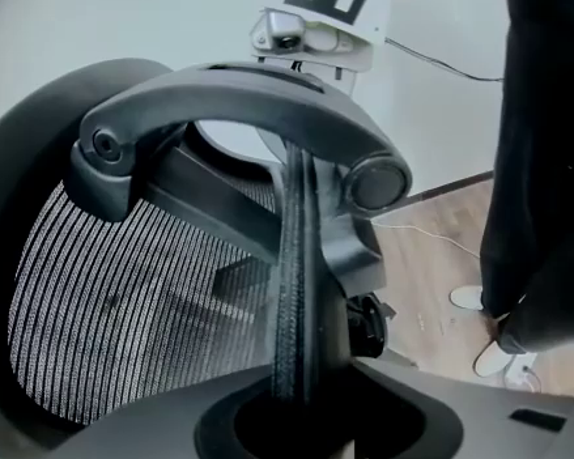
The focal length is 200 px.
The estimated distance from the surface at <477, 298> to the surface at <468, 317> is one hundred four millimetres.
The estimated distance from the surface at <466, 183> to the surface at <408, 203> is four hundred thirty-four millimetres.
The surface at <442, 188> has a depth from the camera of one thousand eighty millimetres.
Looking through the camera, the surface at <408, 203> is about one thousand one hundred ninety-four millimetres away.
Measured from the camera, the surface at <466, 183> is one thousand nine millimetres away.
